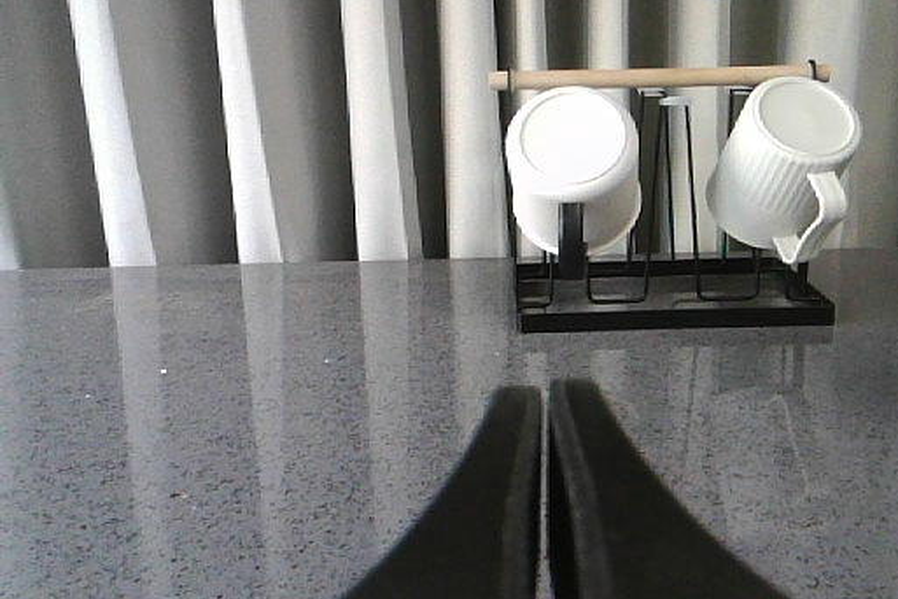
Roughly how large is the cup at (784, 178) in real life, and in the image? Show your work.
Actual span ~ 11.6 cm
Edge pixels: (752, 244), (828, 90)
Span in pixels = sqrt((828 - 752)**2 + (244 - 90)**2) = 172 px
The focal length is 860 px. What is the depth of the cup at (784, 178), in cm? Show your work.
Depth = focal length * actual span / span in pixels = 860 * 11.6 / 172 = 58.0 cm
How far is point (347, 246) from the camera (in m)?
0.823
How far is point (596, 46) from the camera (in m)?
0.719
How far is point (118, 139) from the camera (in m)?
0.750
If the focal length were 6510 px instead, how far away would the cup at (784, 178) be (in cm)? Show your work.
Depth = focal length * actual span / span in pixels = 6510 * 11.6 / 172 = 439.0 cm
